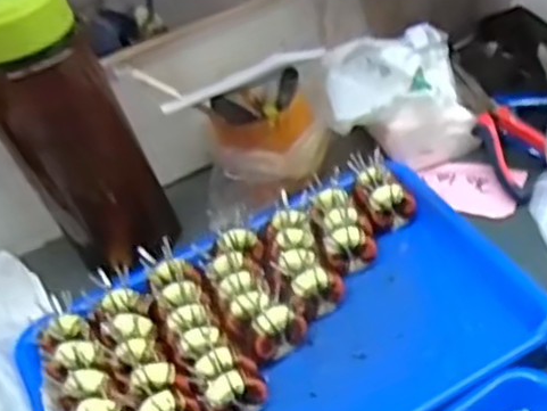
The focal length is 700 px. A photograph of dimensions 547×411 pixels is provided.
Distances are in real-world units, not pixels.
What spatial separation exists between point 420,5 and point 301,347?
0.383 m

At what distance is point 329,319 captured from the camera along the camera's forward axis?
1.768ft

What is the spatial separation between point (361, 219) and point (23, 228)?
0.976 feet

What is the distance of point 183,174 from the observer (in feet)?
2.260

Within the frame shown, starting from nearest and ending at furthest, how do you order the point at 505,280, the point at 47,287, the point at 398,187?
the point at 505,280
the point at 398,187
the point at 47,287

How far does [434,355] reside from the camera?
49.3cm

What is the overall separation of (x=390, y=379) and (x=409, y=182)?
0.179 meters

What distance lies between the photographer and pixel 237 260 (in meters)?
0.557

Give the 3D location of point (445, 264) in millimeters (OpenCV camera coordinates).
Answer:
(134, 46, 543)

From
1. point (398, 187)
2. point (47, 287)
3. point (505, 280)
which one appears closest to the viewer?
point (505, 280)

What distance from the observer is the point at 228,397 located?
1.548 feet

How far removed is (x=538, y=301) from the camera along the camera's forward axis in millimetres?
466

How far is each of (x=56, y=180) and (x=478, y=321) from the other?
33.0 cm

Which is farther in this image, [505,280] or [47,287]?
[47,287]

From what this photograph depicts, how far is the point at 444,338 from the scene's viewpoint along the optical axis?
49.9cm

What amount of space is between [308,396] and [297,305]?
2.71 inches

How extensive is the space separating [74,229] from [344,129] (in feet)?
0.752

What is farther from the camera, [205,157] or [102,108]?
[205,157]

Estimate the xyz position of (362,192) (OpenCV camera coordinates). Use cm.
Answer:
(7.6, -1.1, 60.0)

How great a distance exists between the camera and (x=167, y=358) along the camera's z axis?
1.730 ft

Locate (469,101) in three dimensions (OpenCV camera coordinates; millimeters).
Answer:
(177, -96, 629)

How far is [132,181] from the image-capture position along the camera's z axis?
0.620 meters
